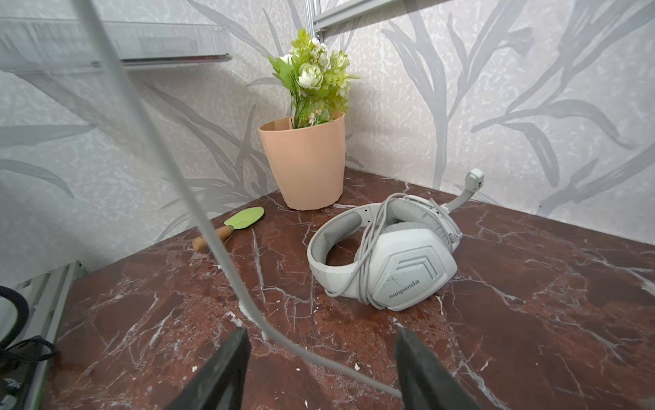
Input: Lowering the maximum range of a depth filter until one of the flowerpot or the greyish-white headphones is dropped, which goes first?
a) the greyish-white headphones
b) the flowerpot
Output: b
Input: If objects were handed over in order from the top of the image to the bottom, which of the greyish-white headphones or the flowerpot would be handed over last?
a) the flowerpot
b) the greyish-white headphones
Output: b
